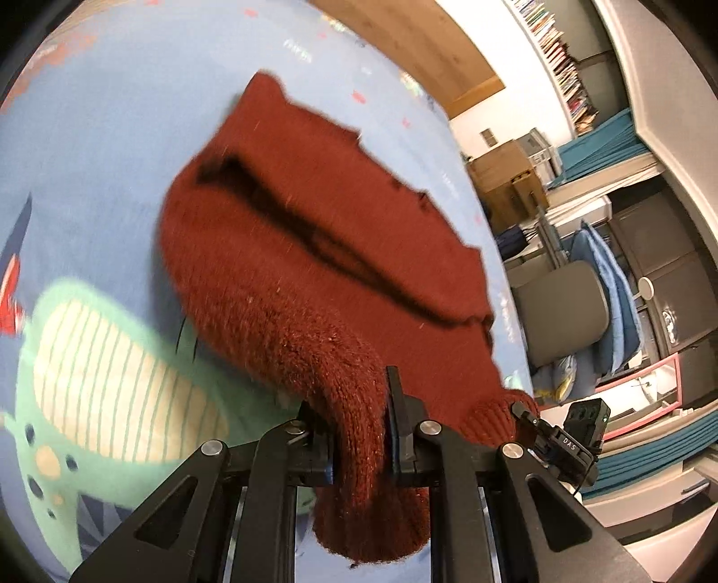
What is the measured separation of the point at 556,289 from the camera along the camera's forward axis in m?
1.042

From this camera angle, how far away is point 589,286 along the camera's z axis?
35.95 inches

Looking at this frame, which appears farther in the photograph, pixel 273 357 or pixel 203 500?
pixel 273 357

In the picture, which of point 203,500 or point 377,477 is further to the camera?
point 377,477

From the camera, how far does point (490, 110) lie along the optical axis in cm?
148.0

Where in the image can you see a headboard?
(417, 45)

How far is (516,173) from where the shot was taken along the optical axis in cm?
156.9

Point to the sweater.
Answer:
[286,269]

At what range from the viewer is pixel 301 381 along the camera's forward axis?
0.281 feet

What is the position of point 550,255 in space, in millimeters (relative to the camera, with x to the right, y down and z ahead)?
(1210, -291, 1441)

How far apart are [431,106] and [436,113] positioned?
2.09 inches

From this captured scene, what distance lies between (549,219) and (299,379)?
8.051 ft

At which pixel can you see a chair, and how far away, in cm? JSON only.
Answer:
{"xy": [560, 309], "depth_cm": 100.3}

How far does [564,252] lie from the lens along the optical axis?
1.332m

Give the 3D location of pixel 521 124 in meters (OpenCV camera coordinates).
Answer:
(1.233, -1.352, 1.520)

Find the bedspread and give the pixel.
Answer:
[111, 134]

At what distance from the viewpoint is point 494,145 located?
176.6 centimetres

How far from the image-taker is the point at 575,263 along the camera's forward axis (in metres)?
0.995

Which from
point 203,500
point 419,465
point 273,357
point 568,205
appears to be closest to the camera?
point 203,500

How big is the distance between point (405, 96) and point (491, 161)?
1.163m

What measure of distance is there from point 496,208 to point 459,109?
0.803 meters
